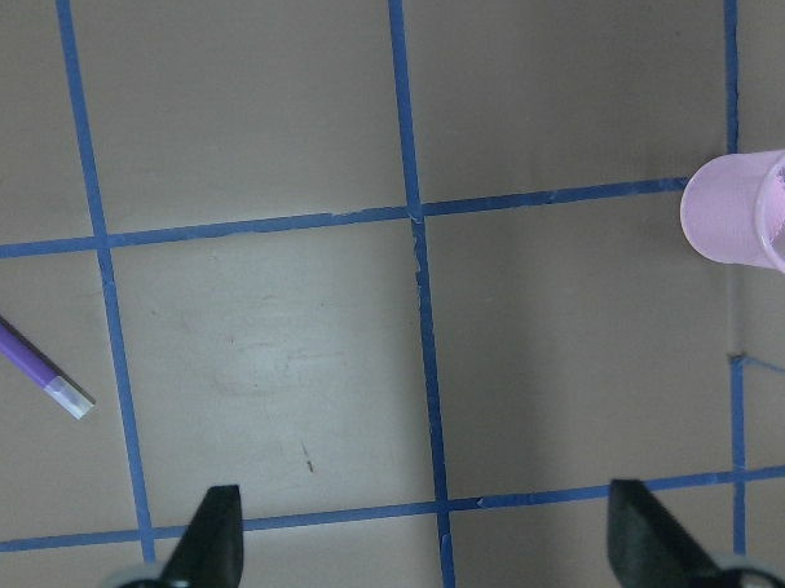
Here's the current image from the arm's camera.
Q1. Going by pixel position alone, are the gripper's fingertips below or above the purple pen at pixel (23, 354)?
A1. below

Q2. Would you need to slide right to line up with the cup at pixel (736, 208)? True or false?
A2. true

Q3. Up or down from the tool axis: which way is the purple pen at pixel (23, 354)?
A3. down

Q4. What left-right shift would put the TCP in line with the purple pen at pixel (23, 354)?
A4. left: 0.284 m

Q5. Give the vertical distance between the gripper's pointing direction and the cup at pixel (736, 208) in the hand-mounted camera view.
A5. up: 0.077 m

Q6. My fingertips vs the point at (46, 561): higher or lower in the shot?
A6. higher

